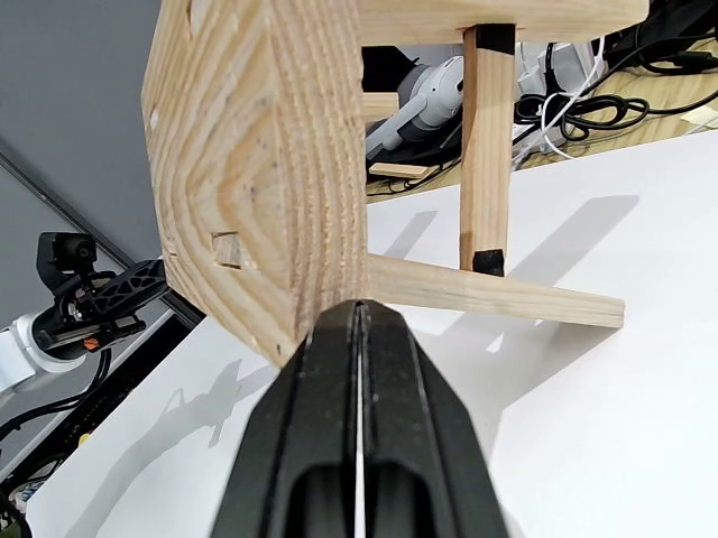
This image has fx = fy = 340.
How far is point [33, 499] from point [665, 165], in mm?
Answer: approx 933 mm
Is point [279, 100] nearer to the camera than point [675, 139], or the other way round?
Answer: Point [279, 100] is the nearer one.
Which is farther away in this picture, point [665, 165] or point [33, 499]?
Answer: That would be point [33, 499].
